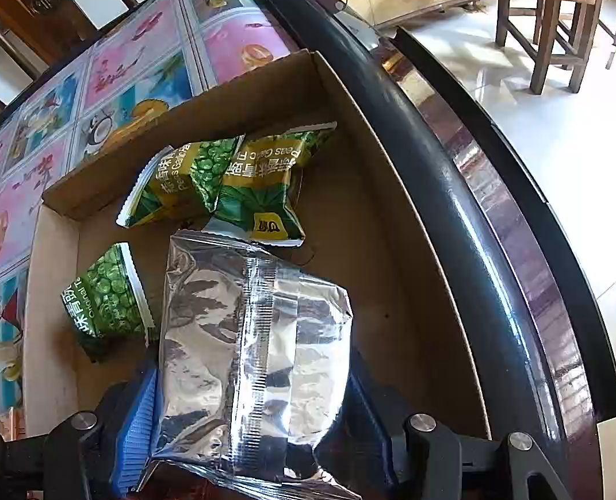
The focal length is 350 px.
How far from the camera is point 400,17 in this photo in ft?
3.897

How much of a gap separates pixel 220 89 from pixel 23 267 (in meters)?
0.227

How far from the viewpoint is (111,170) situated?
0.193 metres

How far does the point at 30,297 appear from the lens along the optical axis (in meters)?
0.164

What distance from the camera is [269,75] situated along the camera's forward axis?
0.170 m

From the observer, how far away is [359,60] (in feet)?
0.692

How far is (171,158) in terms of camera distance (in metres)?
0.169

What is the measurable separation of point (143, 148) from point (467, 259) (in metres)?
0.183

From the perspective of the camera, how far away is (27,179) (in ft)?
0.916

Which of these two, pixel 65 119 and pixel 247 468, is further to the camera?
pixel 65 119

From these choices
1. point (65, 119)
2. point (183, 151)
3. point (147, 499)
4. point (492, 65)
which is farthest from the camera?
point (492, 65)

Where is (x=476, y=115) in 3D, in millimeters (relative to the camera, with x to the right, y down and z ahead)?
(133, -102, 236)

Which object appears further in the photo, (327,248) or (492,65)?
(492,65)

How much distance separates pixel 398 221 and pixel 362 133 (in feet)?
0.134

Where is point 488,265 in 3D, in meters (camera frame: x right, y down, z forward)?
(0.080, 0.006, 0.142)

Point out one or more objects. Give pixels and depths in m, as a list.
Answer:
- box (54, 277): 0.187 m
- plain silver foil pouch (253, 375): 0.093 m

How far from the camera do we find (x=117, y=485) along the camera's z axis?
5.6 centimetres

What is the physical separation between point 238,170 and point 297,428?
11.5cm
